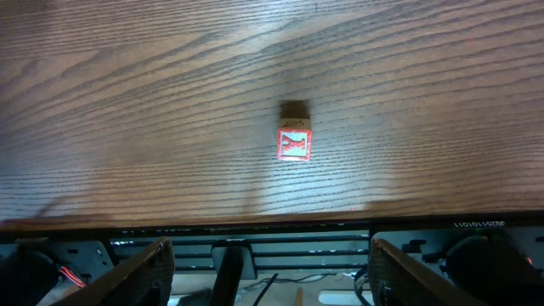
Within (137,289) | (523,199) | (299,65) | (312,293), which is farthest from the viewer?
(312,293)

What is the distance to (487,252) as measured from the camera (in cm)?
23.2

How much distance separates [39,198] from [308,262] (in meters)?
0.337

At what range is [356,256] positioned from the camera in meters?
0.300

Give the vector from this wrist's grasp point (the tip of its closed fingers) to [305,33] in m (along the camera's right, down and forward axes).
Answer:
(0.031, -0.134, 0.137)

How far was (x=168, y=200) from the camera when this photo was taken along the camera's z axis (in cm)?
31.9

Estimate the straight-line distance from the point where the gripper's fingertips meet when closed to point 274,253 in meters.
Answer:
0.231

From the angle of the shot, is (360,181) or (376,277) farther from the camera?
(360,181)

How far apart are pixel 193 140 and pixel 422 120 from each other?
221mm

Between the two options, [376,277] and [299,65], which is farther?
[299,65]

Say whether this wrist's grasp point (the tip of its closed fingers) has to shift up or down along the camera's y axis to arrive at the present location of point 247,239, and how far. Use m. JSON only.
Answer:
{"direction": "down", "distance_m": 0.064}

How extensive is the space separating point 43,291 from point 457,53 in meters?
0.499

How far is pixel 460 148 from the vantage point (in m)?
0.258

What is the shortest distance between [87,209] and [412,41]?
0.396 metres

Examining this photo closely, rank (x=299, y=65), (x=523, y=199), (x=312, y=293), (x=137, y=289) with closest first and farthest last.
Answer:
(x=137, y=289) < (x=299, y=65) < (x=523, y=199) < (x=312, y=293)

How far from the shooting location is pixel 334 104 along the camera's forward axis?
0.253 m

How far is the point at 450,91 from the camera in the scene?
0.238 meters

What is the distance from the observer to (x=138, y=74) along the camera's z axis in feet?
0.857

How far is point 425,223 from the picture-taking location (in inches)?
10.58

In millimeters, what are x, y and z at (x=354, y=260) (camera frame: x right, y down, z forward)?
(94, 120, 304)

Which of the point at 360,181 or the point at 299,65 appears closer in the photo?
the point at 299,65

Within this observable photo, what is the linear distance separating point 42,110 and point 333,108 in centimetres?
30.1

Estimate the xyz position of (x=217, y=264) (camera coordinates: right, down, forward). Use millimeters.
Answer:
(-60, 129, 315)

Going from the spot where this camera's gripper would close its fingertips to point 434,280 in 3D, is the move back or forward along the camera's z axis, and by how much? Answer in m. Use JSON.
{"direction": "back", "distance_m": 0.031}

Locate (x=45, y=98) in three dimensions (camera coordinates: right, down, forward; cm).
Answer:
(-23.1, -5.5, 28.2)

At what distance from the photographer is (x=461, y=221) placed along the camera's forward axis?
261 millimetres

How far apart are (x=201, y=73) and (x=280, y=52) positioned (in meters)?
0.076
